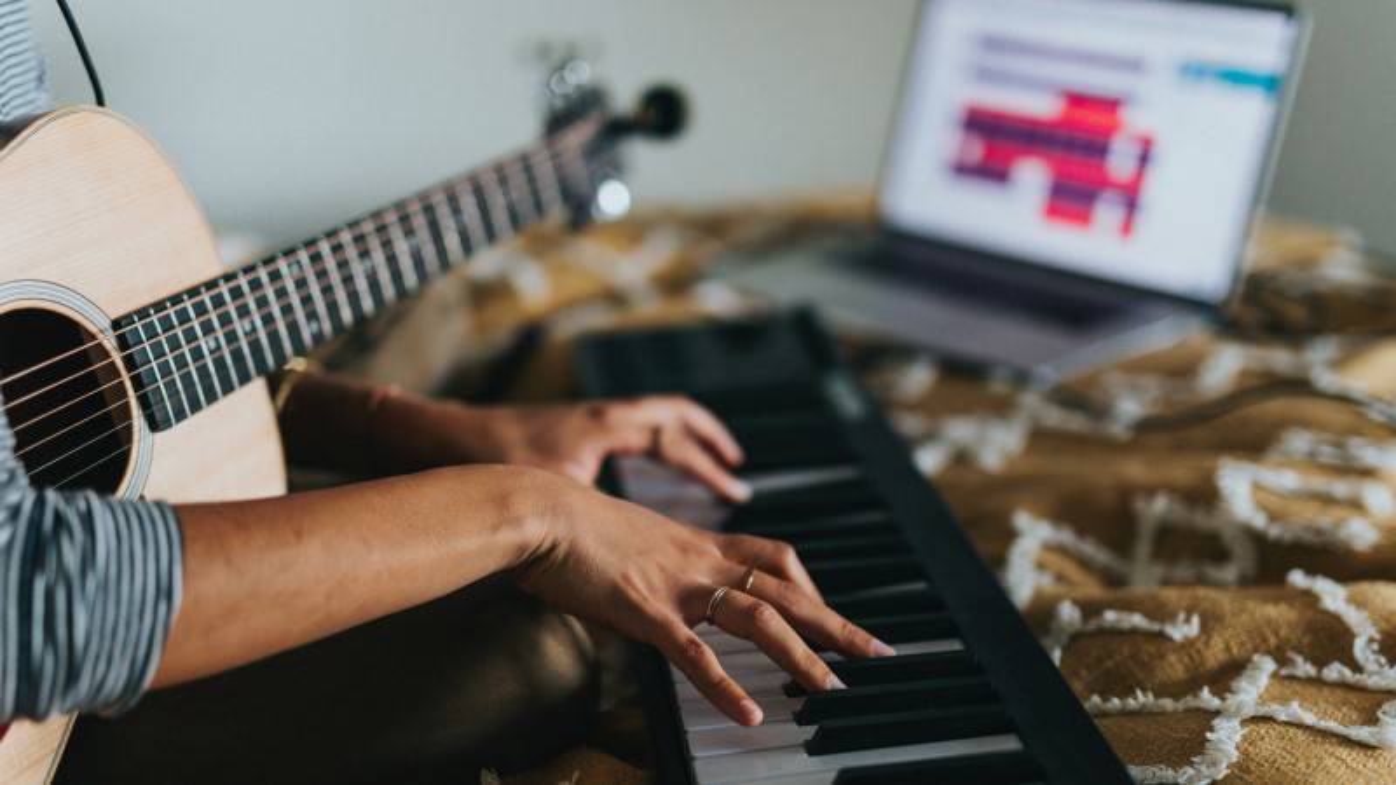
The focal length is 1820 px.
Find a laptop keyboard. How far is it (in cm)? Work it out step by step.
Position in the image: (990, 288)
Endpoints: (843, 253), (1119, 316)
Size in pixels = sqrt((1119 - 843)^2 + (316 - 253)^2) = 283 px
True size ≈ 22.4 cm
Distance = focal length * true size / size in pixels = 1820 * 22.4 / 283 = 144.1 cm
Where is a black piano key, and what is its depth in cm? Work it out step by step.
Position in the image: (908, 728)
Endpoints: (805, 742), (1011, 717)
Size in pixels = sqrt((1011 - 805)^2 + (742 - 717)^2) = 208 px
True size ≈ 9.5 cm
Distance = focal length * true size / size in pixels = 1820 * 9.5 / 208 = 83.1 cm
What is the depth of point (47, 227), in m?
0.867
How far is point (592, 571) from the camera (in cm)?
88.0
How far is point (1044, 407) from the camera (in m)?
1.272
